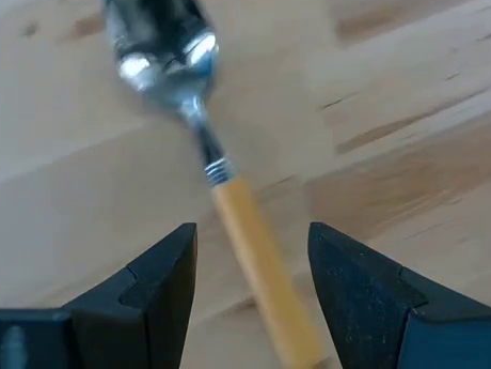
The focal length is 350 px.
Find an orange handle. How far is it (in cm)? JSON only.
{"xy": [292, 332], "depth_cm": 14.8}
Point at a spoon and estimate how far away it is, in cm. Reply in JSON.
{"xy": [160, 32], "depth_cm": 13.5}
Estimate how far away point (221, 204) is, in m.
0.15
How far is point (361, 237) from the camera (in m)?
0.17
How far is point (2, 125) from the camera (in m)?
0.14
